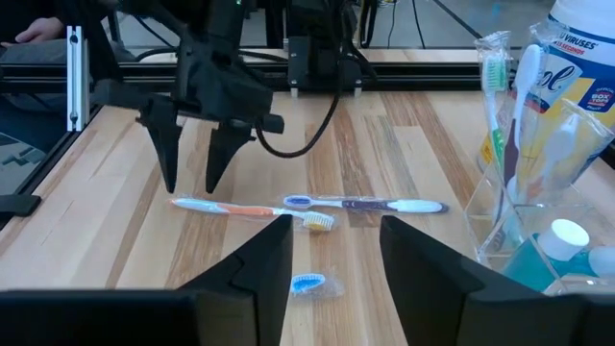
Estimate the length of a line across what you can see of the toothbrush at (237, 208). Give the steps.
Real size ≈ 18.2 cm
Edge pixels: (174, 198), (334, 224)
Apparent size = √((334 - 174)² + (224 - 198)²) = 162 px
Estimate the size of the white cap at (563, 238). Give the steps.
Real size ≈ 2.9 cm
Edge pixels: (547, 255), (577, 225)
Apparent size = √((577 - 547)² + (255 - 225)²) = 42 px
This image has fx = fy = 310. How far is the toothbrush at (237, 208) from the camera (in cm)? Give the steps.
Distance from the camera = focal length × real size / apparent size = 310 × 18.2 / 162 = 34.8 cm
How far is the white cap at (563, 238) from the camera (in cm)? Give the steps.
Distance from the camera = focal length × real size / apparent size = 310 × 2.9 / 42 = 21.4 cm
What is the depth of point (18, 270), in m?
0.29
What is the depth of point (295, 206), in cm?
35.0
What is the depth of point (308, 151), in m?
0.42
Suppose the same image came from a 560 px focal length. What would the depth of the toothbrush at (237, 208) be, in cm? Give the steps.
Distance from the camera = focal length × real size / apparent size = 560 × 18.2 / 162 = 62.9 cm
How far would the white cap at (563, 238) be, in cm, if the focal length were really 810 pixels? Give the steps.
Distance from the camera = focal length × real size / apparent size = 810 × 2.9 / 42 = 55.9 cm
